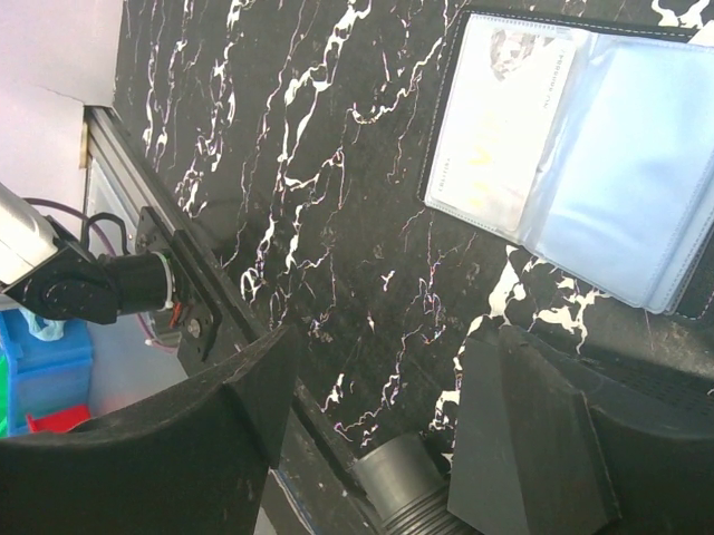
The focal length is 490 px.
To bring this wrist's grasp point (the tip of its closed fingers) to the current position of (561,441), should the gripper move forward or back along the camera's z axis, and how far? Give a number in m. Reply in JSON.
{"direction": "back", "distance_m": 0.061}

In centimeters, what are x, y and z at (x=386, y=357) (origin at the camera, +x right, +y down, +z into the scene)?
(2.0, 5.8, 31.3)

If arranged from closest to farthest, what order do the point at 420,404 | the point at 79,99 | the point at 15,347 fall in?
the point at 420,404
the point at 79,99
the point at 15,347

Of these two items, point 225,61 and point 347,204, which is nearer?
point 347,204

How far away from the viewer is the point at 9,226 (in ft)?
1.345

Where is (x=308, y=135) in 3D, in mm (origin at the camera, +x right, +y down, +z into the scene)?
(-34, -94, 350)

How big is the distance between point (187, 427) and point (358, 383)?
26.8cm

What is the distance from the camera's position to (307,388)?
385 mm

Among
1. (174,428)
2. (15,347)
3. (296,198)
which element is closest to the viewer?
(174,428)

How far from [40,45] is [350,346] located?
571 millimetres

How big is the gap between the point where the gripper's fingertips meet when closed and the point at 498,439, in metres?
0.112

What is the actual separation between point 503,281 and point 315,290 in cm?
16.1

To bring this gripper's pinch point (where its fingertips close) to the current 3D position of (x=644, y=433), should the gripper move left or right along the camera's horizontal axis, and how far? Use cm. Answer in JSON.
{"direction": "right", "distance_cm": 2.5}

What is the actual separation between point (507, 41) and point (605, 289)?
12.0 centimetres

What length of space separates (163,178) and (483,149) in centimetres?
42.2

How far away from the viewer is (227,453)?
93 millimetres

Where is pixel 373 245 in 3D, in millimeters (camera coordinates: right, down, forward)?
(11, -14, 311)

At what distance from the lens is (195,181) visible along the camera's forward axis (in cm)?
49.3

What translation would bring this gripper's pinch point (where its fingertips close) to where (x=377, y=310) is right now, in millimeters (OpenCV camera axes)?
(1, 7, 167)

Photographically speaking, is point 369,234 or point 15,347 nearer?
point 369,234

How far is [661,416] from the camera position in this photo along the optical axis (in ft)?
0.233

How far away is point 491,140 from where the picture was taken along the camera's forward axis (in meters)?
0.227

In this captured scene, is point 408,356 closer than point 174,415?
No

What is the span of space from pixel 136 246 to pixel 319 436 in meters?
0.369

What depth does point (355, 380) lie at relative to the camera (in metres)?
0.340

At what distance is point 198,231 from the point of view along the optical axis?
1.640 feet

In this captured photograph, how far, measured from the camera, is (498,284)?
0.802 feet
